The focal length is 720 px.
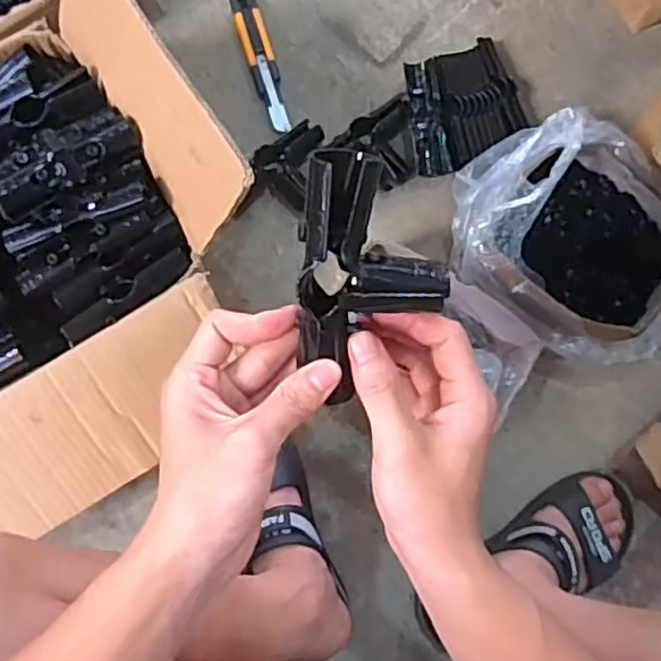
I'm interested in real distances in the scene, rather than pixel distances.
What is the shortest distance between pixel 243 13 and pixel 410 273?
1.931 feet

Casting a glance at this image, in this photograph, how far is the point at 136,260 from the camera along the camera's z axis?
657 millimetres

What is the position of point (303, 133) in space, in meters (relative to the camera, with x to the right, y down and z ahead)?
(-0.030, -0.221, 0.796)

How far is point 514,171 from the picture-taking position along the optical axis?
28.69 inches

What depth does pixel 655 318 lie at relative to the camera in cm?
76.0

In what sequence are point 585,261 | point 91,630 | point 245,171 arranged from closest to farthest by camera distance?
point 91,630
point 245,171
point 585,261

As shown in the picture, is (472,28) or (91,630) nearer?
(91,630)

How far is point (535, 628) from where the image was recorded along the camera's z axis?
37.8 cm

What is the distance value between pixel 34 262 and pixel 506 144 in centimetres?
49.9

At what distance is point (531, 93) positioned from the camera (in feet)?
2.756

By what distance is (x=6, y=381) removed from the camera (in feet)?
2.104

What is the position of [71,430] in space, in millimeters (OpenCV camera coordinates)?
(-237, 92, 653)

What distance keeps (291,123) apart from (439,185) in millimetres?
184

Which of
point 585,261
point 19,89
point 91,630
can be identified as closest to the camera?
point 91,630

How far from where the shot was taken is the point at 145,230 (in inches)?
25.54

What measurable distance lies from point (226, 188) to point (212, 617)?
1.113 ft

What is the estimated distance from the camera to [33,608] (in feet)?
1.341

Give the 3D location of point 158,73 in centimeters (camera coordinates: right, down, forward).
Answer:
(-13.9, -20.7, 57.0)

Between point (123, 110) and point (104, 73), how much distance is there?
1.47 inches

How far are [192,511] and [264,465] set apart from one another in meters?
0.041

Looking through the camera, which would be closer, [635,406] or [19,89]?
[19,89]

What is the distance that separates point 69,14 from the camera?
0.646 meters
